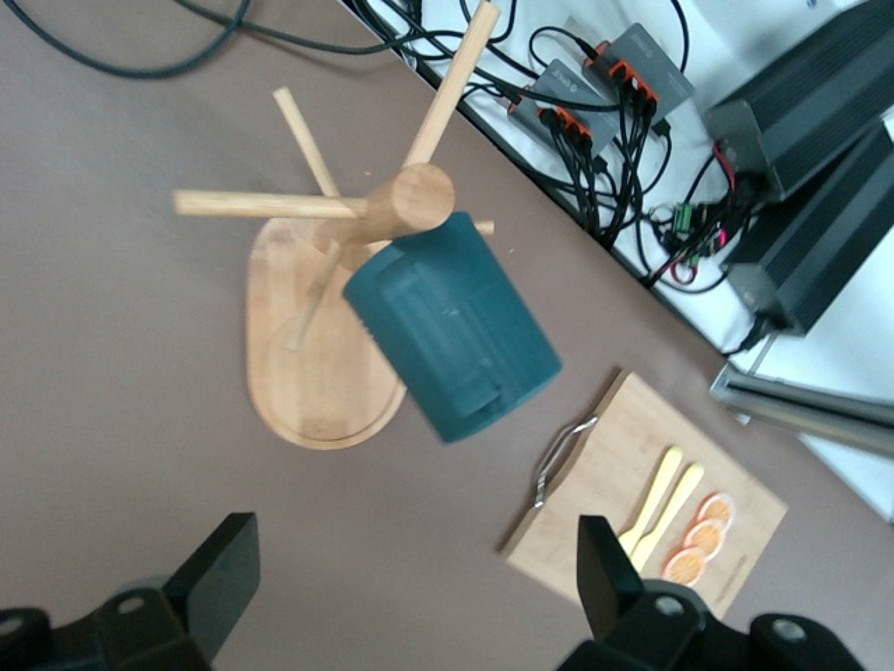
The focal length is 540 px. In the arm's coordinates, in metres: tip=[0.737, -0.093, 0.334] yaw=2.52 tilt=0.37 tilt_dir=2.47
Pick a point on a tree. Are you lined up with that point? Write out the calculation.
Tree: at (302, 376)
Spot straight below the gripper: (304, 379)
Gap right in the image ≈ -0.001 m
Gap up in the image ≈ 0.002 m
Image right, in the arm's axes = (cos(yaw), sin(yaw)) = (cos(2.52), sin(2.52)) = (-0.813, 0.582)
Image up, in the arm's axes = (-sin(yaw), cos(yaw)) = (-0.582, -0.813)
Move = gap right × image right + gap up × image up = -0.001 × (-0.813, 0.582) + 0.002 × (-0.582, -0.813) = (0.000, -0.002) m
Goal = tip + move = (0.737, -0.093) + (0.000, -0.002) = (0.737, -0.095) m
Distance to move = √(0.000² + (-0.002)²) = 0.002 m
Lined up (within 0.02 m)? 0.002 < 0.02, so yes
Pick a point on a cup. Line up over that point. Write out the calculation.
Cup: at (450, 327)
Spot straight below the gripper: (304, 379)
Gap right in the image ≈ 0.039 m
Gap up in the image ≈ 0.060 m
Image right, in the arm's axes = (cos(yaw), sin(yaw)) = (cos(2.52), sin(2.52)) = (-0.813, 0.582)
Image up, in the arm's axes = (-sin(yaw), cos(yaw)) = (-0.582, -0.813)
Move = gap right × image right + gap up × image up = 0.039 × (-0.813, 0.582) + 0.060 × (-0.582, -0.813) = (-0.067, -0.026) m
Goal = tip + move = (0.737, -0.093) + (-0.067, -0.026) = (0.670, -0.119) m
Distance to move = √((-0.067)² + (-0.026)²) = 0.072 m
Lined up before moving (within 0.02 m)? 0.072 ≥ 0.02, so no
